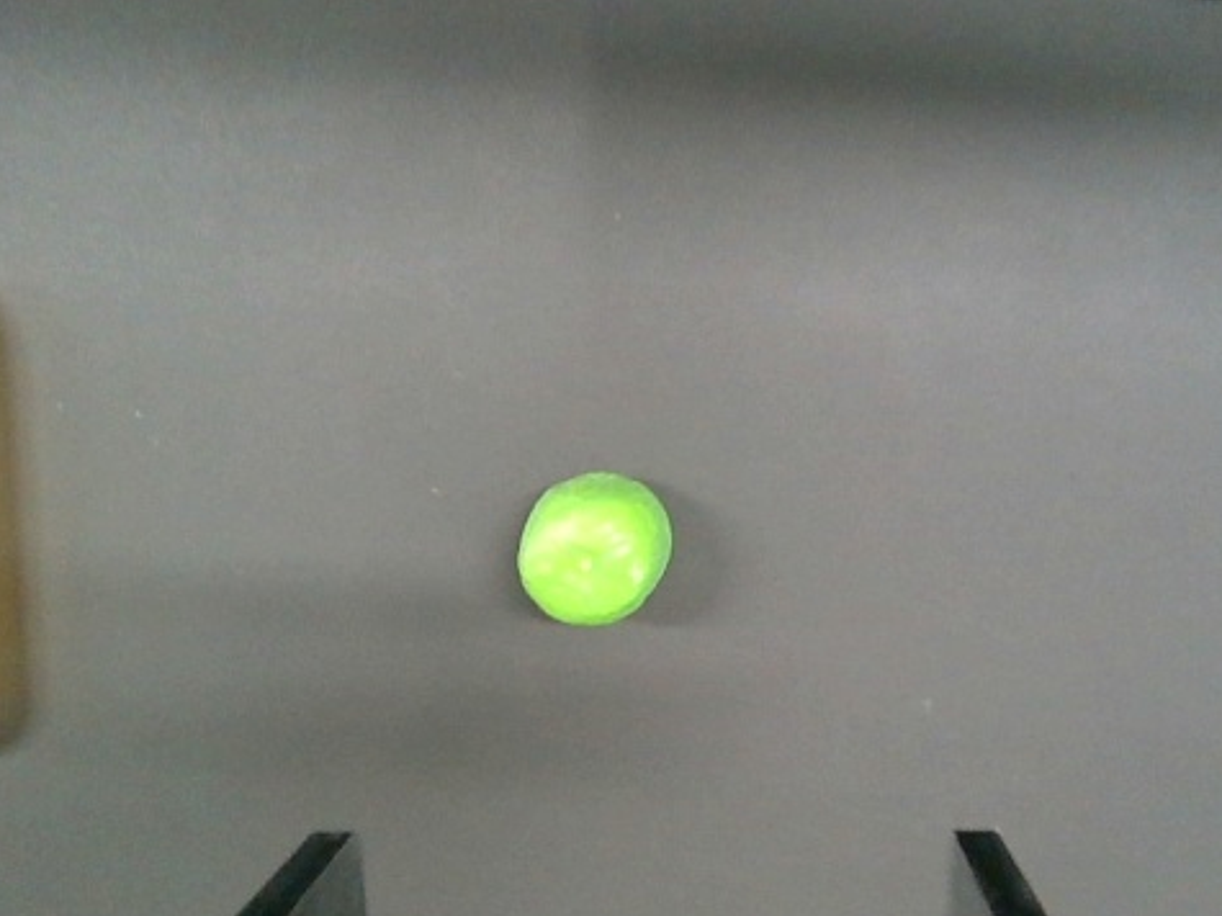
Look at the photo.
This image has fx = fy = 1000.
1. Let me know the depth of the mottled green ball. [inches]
18.2
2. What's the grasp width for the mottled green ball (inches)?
2.9
